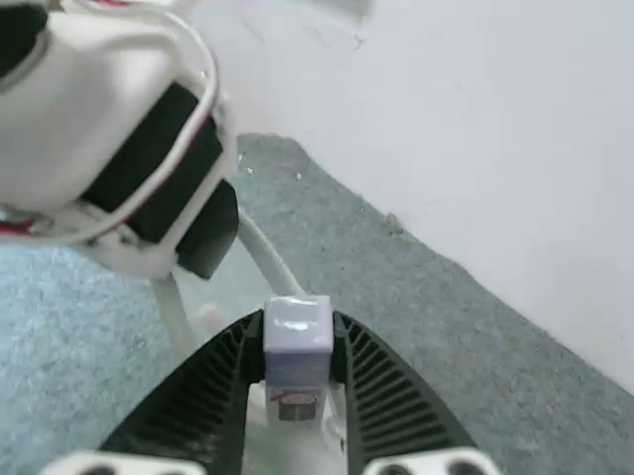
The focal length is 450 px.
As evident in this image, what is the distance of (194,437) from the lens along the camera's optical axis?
80 mm

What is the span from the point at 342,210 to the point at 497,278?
0.588 ft

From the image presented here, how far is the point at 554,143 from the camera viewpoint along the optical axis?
0.383 m

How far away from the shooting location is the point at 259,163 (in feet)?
1.776

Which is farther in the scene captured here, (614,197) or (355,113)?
(355,113)

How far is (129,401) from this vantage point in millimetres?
274

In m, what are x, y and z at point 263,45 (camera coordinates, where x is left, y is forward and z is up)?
(0.091, 0.645, 0.279)

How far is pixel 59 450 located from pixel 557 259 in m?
0.410

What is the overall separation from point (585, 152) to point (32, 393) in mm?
431

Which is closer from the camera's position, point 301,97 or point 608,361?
point 608,361

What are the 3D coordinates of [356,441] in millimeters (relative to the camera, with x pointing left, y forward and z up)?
(-6, 83, -38)

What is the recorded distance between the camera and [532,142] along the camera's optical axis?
39.7 centimetres

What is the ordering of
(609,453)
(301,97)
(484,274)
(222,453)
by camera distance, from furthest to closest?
1. (301,97)
2. (484,274)
3. (609,453)
4. (222,453)

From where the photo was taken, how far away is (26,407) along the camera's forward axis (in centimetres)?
25.4

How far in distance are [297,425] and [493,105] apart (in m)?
0.367

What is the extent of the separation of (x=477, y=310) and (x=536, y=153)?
0.153m

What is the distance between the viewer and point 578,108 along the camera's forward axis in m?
0.362

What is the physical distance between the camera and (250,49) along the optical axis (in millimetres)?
683

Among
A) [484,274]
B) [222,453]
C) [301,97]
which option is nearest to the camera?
[222,453]

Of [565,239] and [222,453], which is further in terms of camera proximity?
[565,239]

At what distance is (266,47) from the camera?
2.104 feet

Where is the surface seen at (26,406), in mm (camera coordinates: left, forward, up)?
(171, 254, -96)

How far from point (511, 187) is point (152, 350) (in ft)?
1.122
